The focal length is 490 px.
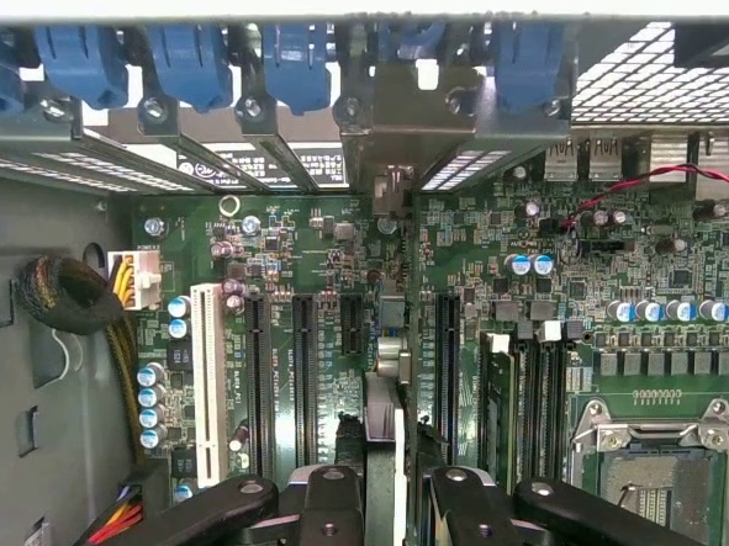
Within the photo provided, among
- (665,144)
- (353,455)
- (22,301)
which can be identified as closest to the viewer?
(353,455)

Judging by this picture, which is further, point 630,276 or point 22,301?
point 630,276

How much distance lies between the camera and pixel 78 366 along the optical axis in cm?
17.0

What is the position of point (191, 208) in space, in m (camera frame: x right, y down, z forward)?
(-0.074, -0.027, 0.208)

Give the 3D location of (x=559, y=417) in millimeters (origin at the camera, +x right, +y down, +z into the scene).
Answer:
(86, 63, 211)

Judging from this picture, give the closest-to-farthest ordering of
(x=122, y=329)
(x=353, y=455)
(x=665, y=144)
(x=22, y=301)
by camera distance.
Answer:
1. (x=353, y=455)
2. (x=22, y=301)
3. (x=665, y=144)
4. (x=122, y=329)

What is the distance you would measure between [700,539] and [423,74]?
0.24 meters

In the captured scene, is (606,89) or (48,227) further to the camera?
(48,227)

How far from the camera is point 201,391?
200 mm

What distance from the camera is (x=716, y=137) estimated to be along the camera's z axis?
178 mm

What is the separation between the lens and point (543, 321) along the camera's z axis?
7.74 inches

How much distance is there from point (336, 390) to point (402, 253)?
67 millimetres

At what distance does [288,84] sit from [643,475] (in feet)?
0.74

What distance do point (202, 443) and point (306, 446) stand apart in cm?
4.4

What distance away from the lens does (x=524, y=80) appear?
0.291ft

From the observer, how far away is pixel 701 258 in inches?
8.32

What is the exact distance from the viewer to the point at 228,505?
3.57 inches

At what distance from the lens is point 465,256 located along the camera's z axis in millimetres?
211

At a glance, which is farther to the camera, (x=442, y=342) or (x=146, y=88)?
(x=442, y=342)

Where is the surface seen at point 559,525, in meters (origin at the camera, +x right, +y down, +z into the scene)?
(0.037, 0.049, 0.091)

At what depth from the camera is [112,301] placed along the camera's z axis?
0.17 meters

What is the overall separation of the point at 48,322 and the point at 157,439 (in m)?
0.08

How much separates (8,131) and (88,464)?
13.8 centimetres
